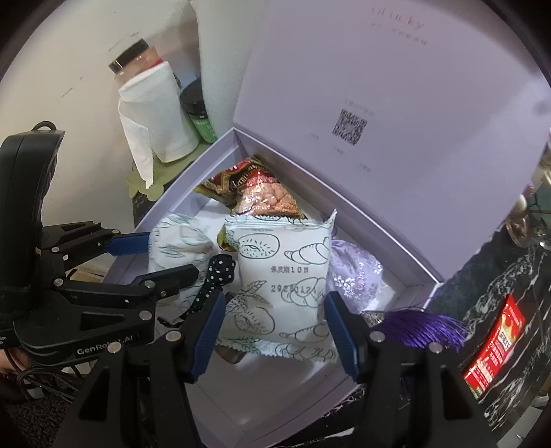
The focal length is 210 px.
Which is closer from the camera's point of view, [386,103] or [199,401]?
[386,103]

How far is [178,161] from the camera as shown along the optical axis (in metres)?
0.269

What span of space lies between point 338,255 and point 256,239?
68 mm

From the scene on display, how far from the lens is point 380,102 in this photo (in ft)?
0.319

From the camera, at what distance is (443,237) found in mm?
100

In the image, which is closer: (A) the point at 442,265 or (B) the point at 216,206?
(A) the point at 442,265

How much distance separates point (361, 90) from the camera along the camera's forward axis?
101mm

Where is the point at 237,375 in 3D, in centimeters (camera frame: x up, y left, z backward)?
(-13.2, 3.5, -16.9)

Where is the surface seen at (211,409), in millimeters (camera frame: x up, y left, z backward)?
(-181, 66, -160)

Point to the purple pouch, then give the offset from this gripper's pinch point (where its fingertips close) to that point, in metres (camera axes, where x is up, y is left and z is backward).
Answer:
(355, 272), offset (0.012, -0.055, -0.009)

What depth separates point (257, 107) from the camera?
0.526 feet

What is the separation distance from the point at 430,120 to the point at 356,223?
0.304 ft

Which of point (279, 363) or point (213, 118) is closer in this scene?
point (279, 363)

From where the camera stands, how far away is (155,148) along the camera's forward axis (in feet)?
0.742

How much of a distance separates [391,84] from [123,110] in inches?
10.16

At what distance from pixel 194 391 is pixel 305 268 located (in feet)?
0.637

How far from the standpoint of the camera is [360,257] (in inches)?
5.58

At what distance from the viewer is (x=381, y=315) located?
124 millimetres
